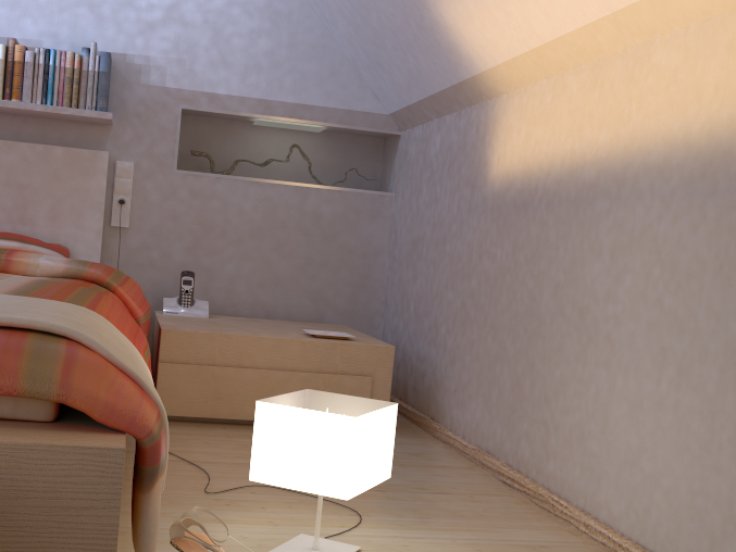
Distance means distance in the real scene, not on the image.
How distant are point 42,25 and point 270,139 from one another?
3.79 feet

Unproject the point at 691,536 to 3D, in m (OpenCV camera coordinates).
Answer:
(0.68, 0.55, 2.04)

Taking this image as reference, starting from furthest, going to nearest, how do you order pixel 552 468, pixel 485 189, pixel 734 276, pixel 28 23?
pixel 28 23 > pixel 485 189 > pixel 552 468 > pixel 734 276

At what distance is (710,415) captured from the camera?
6.64 feet

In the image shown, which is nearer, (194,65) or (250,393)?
(250,393)

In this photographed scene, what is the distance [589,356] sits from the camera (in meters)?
2.55

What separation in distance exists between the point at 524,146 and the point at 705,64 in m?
0.96

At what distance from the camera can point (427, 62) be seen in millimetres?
3677

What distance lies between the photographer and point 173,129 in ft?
14.0

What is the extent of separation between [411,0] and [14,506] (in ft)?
8.46

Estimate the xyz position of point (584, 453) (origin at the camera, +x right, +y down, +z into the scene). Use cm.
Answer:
(56, 46, 252)

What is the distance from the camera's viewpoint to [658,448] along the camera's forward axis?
220cm

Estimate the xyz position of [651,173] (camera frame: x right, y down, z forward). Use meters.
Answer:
(0.67, -0.24, 2.34)

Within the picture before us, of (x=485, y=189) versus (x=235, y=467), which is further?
(x=485, y=189)

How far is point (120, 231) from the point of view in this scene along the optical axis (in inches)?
164

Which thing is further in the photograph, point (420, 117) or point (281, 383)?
point (420, 117)

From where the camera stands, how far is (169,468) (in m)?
2.68

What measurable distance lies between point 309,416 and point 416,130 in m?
2.53

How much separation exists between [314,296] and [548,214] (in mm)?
1771

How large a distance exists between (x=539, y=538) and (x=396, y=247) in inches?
86.9

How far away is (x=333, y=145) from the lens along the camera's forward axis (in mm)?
4743

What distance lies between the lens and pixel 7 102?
152 inches

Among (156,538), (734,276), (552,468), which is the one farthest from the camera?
(552,468)
